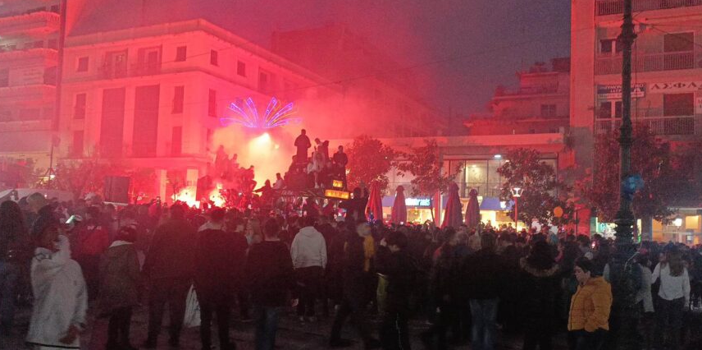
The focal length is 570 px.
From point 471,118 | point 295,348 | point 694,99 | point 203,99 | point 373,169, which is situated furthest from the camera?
point 471,118

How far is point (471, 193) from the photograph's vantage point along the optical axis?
1770cm

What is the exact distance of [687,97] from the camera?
2806 centimetres

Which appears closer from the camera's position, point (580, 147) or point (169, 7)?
point (580, 147)

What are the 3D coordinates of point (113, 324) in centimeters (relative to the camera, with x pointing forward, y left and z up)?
(696, 294, -185)

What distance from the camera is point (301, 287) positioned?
1002cm

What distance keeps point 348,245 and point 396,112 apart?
183ft

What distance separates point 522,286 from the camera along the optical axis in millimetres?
7426

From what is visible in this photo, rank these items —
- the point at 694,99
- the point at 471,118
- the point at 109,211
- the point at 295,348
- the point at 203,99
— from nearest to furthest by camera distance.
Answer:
the point at 295,348
the point at 109,211
the point at 694,99
the point at 203,99
the point at 471,118

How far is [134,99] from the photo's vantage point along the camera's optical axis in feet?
146

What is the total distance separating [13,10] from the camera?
48897 mm

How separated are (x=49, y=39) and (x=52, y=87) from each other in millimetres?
4231

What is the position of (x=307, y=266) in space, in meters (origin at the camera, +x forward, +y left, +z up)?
(9.21, 0.70, -1.48)

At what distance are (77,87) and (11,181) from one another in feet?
83.2

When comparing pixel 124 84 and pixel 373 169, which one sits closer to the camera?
pixel 373 169

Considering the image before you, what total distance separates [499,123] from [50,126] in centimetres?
3713

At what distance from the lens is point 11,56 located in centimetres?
4754

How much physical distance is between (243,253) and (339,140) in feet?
106

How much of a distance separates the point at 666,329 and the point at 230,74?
39.4 m

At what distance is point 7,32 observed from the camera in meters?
48.5

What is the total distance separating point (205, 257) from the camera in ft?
22.9

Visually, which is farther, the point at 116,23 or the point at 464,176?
the point at 116,23

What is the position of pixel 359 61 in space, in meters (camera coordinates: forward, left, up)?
(59.81, -0.88, 11.85)
